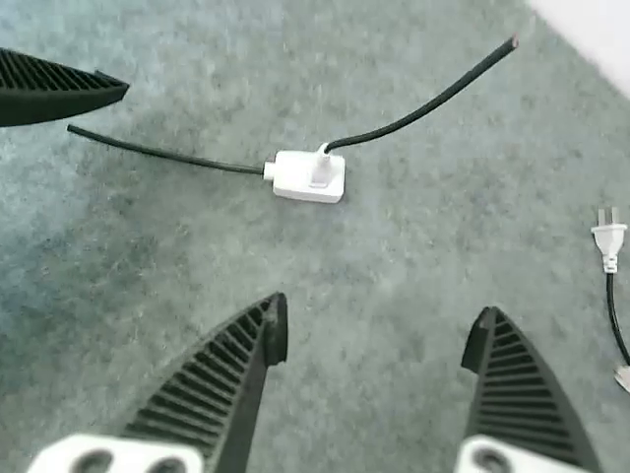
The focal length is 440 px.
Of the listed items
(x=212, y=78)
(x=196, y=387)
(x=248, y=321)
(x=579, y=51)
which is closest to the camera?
(x=196, y=387)

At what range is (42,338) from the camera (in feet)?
0.871

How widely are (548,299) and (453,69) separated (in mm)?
210

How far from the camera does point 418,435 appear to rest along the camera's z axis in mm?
292

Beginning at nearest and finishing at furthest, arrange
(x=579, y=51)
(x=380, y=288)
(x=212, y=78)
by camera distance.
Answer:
(x=380, y=288) → (x=212, y=78) → (x=579, y=51)

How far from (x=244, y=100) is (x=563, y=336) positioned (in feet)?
0.988

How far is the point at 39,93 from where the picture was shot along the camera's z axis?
160 millimetres

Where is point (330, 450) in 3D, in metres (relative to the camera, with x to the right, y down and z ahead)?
(0.003, 0.134, 0.279)

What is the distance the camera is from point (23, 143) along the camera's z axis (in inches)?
11.75

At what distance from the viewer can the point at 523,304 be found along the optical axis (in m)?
0.337

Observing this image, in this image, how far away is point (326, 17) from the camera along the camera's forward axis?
15.04 inches

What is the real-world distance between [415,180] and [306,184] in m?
0.096

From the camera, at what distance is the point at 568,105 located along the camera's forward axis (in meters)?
0.408

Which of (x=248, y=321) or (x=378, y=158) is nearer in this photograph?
(x=248, y=321)

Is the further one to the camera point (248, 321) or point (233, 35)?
point (233, 35)

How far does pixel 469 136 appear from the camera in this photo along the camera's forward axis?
376 millimetres

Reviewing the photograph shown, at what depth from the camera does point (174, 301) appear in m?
0.288

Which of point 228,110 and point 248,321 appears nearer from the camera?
point 248,321

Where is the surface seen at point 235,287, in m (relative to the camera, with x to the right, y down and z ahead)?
(-0.060, 0.034, 0.298)

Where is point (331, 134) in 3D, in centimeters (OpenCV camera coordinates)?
(0.5, -8.1, 34.9)

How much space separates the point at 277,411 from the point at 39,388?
139mm

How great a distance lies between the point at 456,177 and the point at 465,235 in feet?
0.160

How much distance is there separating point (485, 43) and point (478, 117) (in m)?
0.081
